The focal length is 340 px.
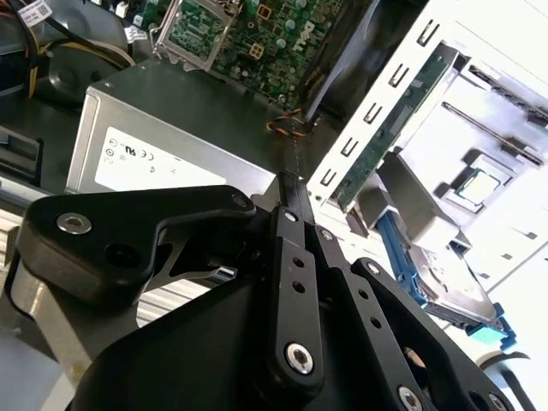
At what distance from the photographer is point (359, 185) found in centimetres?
30.6

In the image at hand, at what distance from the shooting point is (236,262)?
0.111 m

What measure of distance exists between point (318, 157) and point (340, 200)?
132 millimetres

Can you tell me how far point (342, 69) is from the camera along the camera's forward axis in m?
0.185

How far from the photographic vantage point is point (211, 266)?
10.7 cm

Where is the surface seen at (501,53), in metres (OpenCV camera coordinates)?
(0.217, -0.144, 0.319)

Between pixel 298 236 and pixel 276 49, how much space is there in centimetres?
25.0

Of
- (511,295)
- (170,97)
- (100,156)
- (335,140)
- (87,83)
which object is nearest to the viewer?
(335,140)

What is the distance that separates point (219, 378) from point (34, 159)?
0.736 feet

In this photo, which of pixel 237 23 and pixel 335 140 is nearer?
pixel 335 140

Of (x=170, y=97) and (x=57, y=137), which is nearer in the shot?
(x=170, y=97)

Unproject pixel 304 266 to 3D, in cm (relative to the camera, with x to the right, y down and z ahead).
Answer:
(0.8, 1.7, 9.1)

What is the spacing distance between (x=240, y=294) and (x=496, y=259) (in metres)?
0.489

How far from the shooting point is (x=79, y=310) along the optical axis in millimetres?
65

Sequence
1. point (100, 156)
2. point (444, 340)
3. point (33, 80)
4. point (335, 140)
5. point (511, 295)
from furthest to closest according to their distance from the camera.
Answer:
point (511, 295)
point (33, 80)
point (100, 156)
point (335, 140)
point (444, 340)

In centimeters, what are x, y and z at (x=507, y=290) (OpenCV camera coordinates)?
(34.3, 12.6, 49.0)

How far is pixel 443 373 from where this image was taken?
0.081 meters

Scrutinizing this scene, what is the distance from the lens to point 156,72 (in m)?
0.260

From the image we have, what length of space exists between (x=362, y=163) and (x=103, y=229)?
0.272 meters

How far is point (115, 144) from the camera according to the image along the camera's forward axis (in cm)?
20.9

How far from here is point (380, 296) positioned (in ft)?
0.350

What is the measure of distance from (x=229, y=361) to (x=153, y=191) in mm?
52

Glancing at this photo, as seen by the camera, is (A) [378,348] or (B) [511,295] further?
(B) [511,295]
